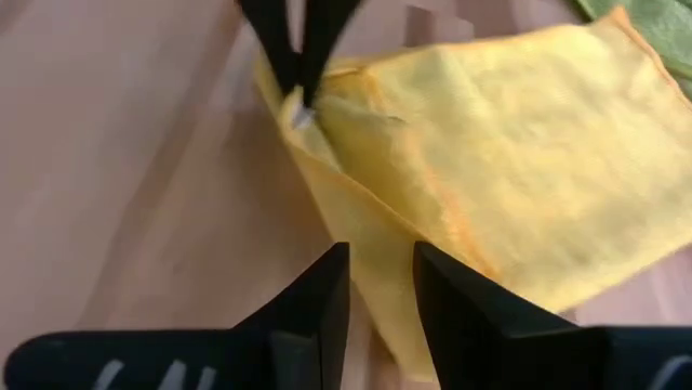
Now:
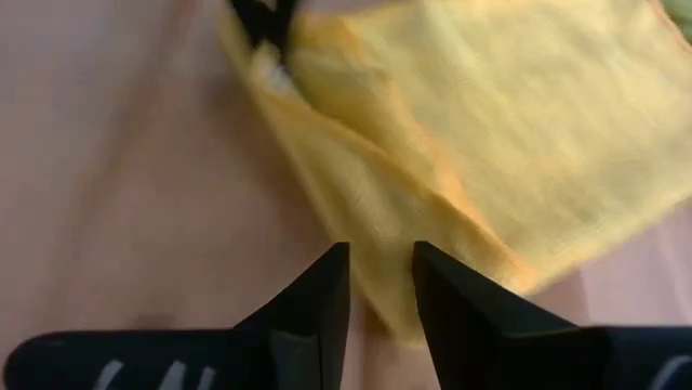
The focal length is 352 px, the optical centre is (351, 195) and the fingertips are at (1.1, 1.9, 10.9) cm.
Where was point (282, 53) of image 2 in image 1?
[310, 99]
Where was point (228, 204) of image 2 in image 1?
[251, 238]
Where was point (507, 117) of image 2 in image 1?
[512, 163]
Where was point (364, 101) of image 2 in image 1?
[380, 144]
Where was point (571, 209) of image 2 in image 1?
[568, 252]
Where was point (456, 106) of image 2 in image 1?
[465, 150]
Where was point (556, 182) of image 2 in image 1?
[555, 226]
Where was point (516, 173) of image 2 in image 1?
[518, 216]
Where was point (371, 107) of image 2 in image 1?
[386, 150]
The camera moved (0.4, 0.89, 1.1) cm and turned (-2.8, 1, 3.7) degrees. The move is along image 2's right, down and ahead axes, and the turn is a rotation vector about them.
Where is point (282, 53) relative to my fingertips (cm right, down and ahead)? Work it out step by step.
Same point in image 1: (310, 99)
Lens distortion: small
Corrected for the turn = (310, 99) rotated by (2.8, -1, -3.7) degrees = (296, 83)
Parallax in y = 83 - 53 = 30 px
Pixels from centre = 83 - 195 = -112 px
Depth = (focal length × move down - pixels from centre × move ahead) / parallax = (352 × 0.89 - (-112) × 1.1) / 30 = (313.28 - (-123.2)) / 30 = 436.48 / 30 = 14.5 cm
Right of the camera = (x - centre x) × depth / focal length = (282 - 351) × 14.5 / 352 = -2.8 cm
Down from the camera = (y - centre y) × depth / focal length = (53 - 195) × 14.5 / 352 = -5.8 cm
Offset = (right, down, depth) - fingertips = (-2.8, -5.8, 14.5) - (1.1, 1.9, 10.9) = (-3.9, -7.7, 3.6) cm
Is that point where the fingertips would close? no
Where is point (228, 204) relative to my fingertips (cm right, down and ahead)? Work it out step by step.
Same point in image 1: (251, 238)
Lens distortion: small
Corrected for the turn = (251, 238) rotated by (2.8, -1, -3.7) degrees = (247, 227)
Parallax in y = 227 - 204 = 23 px
Pixels from centre = 227 - 195 = 32 px
Depth = (focal length × move down - pixels from centre × move ahead) / parallax = (352 × 0.89 - 32 × 1.1) / 23 = (313.28 - 35.2) / 23 = 278.08 / 23 = 12.1 cm
Right of the camera = (x - centre x) × depth / focal length = (228 - 351) × 12.1 / 352 = -4.2 cm
Down from the camera = (y - centre y) × depth / focal length = (204 - 195) × 12.1 / 352 = 0.3 cm
Offset = (right, down, depth) - fingertips = (-4.2, 0.3, 12.1) - (1.1, 1.9, 10.9) = (-5.3, -1.6, 1.2) cm
Is that point where the fingertips would close? no
